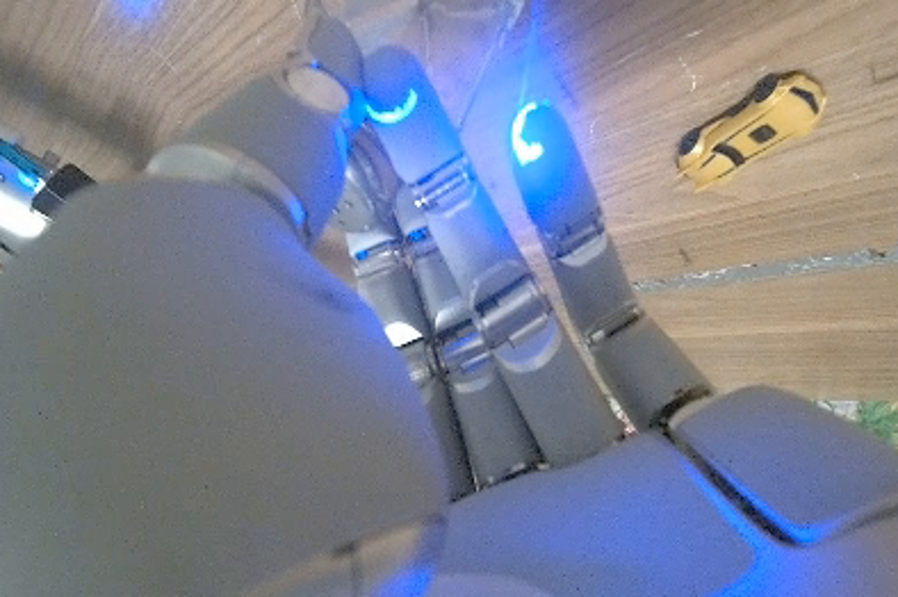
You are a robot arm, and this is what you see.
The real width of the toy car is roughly 2.7 cm.
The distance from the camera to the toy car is 24.1 cm.
